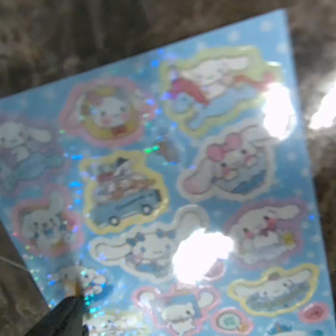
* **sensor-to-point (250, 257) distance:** 87 mm
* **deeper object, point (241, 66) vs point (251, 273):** Point (251, 273)
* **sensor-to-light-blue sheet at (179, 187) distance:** 80 mm
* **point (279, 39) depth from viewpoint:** 60 mm
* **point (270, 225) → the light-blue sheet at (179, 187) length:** 27 mm
